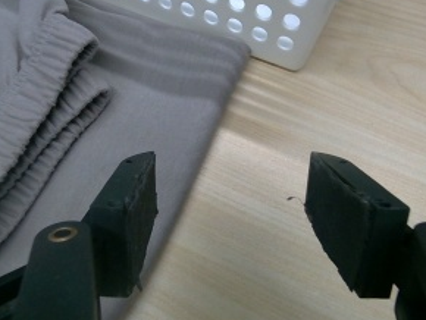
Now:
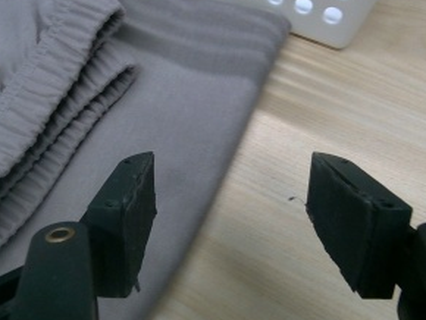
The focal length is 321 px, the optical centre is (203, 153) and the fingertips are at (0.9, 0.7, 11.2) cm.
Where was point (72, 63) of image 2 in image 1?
[50, 90]
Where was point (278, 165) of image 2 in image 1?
[238, 177]
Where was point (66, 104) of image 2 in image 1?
[45, 127]
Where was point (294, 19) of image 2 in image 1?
[253, 45]
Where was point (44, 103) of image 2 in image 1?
[25, 127]
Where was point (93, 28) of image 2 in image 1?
[68, 59]
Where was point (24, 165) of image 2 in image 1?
[7, 183]
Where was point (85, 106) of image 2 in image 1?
[63, 128]
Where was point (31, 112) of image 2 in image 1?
[13, 135]
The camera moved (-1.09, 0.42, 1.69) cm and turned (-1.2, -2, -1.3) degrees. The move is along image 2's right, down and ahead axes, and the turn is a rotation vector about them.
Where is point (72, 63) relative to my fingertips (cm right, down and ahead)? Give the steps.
In image 1: (50, 90)
Lens distortion: small
Corrected for the turn = (50, 90) rotated by (1.2, 2, 1.3) degrees = (64, 81)
Disparity in y = 81 − 63 = 18 px
Pixels from centre = 81 − 153 = -72 px
Depth = (focal length × move down − pixels from centre × move ahead) ÷ disparity = (321 × 0.42 − (-72) × 1.69) ÷ 18 = (134.82 − (-121.68)) ÷ 18 = 256.5 ÷ 18 = 14.2 cm
Right of the camera = (x − centre x) × depth ÷ focal length = (72 − 203) × 14.2 ÷ 321 = -5.8 cm
Down from the camera = (y − centre y) × depth ÷ focal length = (63 − 153) × 14.2 ÷ 321 = -4.0 cm
Offset = (right, down, depth) − fingertips = (-5.8, -4.0, 14.2) − (0.9, 0.7, 11.2) = (-6.7, -4.7, 3.0) cm
Is that point where the fingertips would close? no
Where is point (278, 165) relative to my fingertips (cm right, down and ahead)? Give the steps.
In image 1: (238, 177)
Lens distortion: small
Corrected for the turn = (238, 177) rotated by (1.2, 2, 1.3) degrees = (249, 171)
Disparity in x = 249 − 278 = -29 px
Pixels from centre = 249 − 203 = 46 px
Depth = (focal length × move right − pixels from centre × move ahead) ÷ disparity = (321 × (-1.09) − 46 × 1.69) ÷ (-29) = (-349.89 − 77.74) ÷ (-29) = -427.63 ÷ (-29) = 14.7 cm
Right of the camera = (x − centre x) × depth ÷ focal length = (278 − 203) × 14.7 ÷ 321 = 3.4 cm
Down from the camera = (y − centre y) × depth ÷ focal length = (165 − 153) × 14.7 ÷ 321 = 0.5 cm
Offset = (right, down, depth) − fingertips = (3.4, 0.5, 14.7) − (0.9, 0.7, 11.2) = (2.5, -0.2, 3.5) cm
Is that point where the fingertips would close? no
